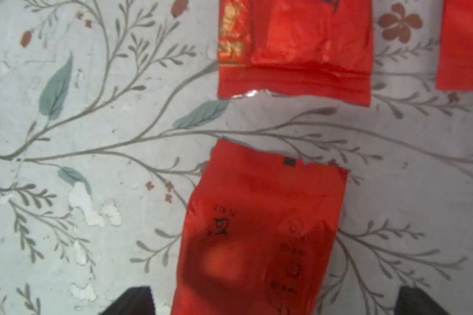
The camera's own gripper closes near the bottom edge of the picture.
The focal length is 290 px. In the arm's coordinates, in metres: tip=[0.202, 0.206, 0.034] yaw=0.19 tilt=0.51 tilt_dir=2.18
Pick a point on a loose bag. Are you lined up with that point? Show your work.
Loose bag: at (257, 268)
Spot straight below the gripper: (281, 294)
Offset right in the image ≈ -0.008 m
Offset up in the image ≈ 0.008 m
Image right, in the arm's axes = (cos(yaw), sin(yaw)) = (cos(0.19), sin(0.19)) = (0.982, 0.189)
Image up, in the arm's axes = (-sin(yaw), cos(yaw)) = (-0.189, 0.982)
Move = offset right × image right + offset up × image up = -0.008 × (0.982, 0.189) + 0.008 × (-0.189, 0.982) = (-0.009, 0.006) m
New position = tip + move = (0.202, 0.206) + (-0.009, 0.006) = (0.193, 0.212) m
Length of the move = √((-0.009)² + 0.006²) = 0.011 m
Lined up (within 0.02 m)? 0.011 < 0.02, so yes
